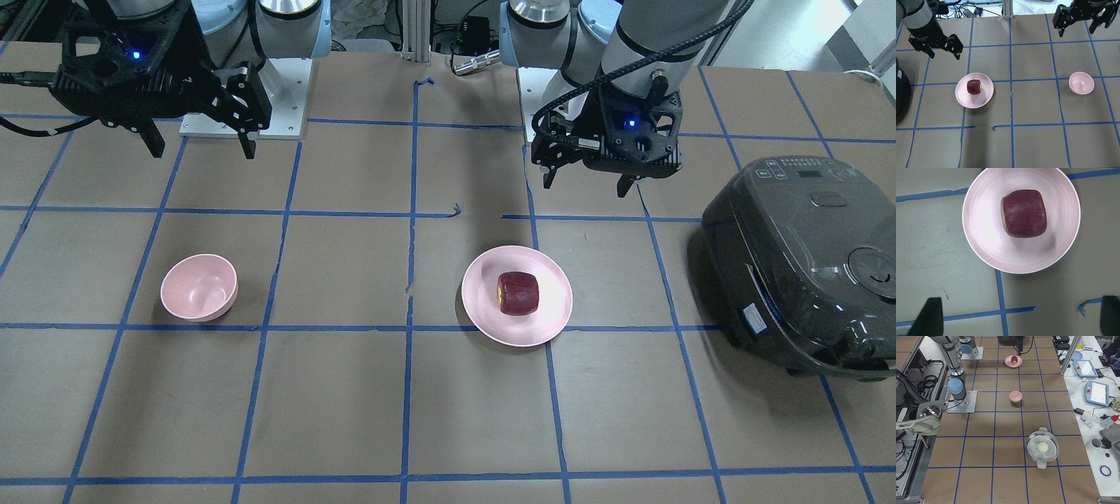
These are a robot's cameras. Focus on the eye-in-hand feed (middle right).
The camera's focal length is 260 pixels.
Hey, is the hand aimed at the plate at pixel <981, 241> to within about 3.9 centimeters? No
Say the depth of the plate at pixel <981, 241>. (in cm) Roughly 45.4 centimeters
